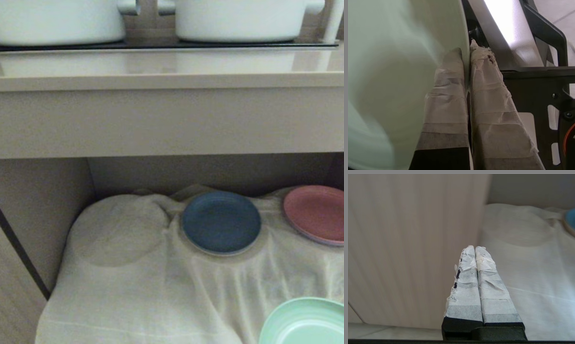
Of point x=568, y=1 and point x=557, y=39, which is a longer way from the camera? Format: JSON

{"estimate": "point x=568, y=1"}

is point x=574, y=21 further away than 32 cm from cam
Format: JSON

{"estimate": true}

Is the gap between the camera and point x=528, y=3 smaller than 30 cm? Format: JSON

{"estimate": false}

